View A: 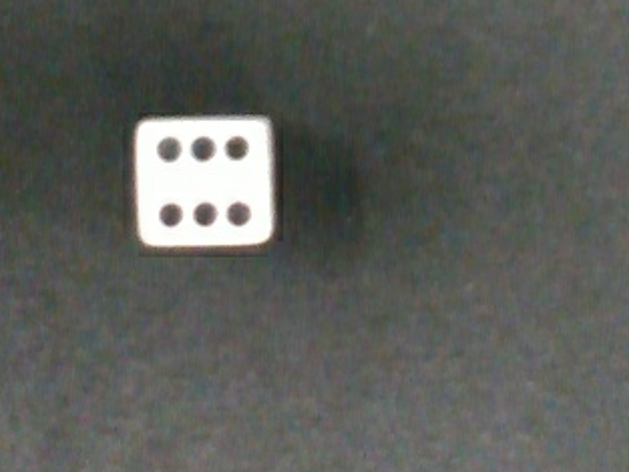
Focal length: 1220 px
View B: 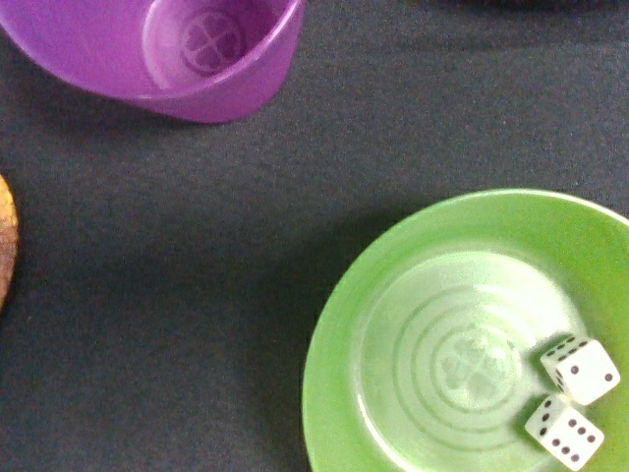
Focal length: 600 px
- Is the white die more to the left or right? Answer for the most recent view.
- right
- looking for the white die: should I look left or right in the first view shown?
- left
